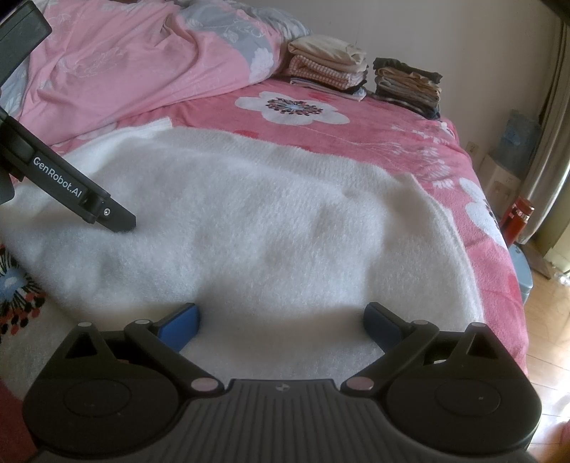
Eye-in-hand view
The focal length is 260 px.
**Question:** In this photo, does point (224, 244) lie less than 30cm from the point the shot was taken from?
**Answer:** Yes

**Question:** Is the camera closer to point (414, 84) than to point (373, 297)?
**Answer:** No

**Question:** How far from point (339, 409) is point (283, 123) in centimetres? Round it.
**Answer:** ~49cm

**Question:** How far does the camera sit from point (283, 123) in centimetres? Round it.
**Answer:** ~46cm

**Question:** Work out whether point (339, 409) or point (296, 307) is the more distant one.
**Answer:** Point (296, 307)

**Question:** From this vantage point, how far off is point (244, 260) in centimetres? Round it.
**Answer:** ~16cm

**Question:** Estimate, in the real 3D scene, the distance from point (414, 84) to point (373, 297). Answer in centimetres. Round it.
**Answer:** ~89cm

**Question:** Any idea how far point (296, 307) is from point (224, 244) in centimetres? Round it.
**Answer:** ~6cm

